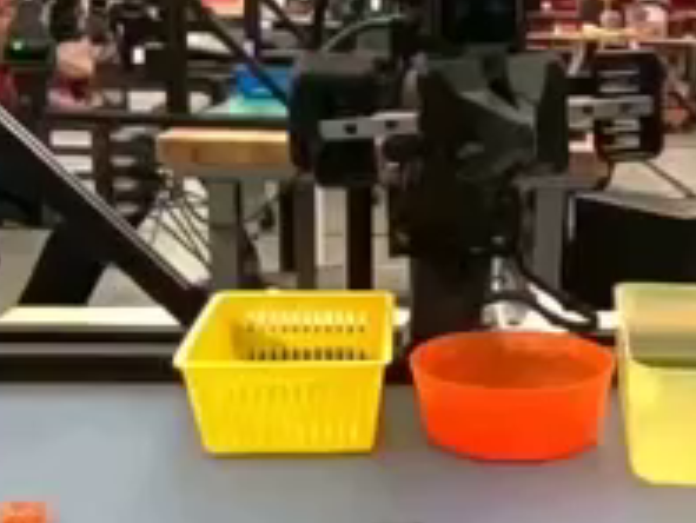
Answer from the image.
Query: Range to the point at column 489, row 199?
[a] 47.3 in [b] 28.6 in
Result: b
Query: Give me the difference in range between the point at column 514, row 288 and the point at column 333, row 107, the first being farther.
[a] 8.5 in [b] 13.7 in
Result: a
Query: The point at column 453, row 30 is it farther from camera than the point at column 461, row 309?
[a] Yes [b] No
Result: b
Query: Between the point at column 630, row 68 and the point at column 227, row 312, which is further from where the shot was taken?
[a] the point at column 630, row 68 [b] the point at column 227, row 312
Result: b
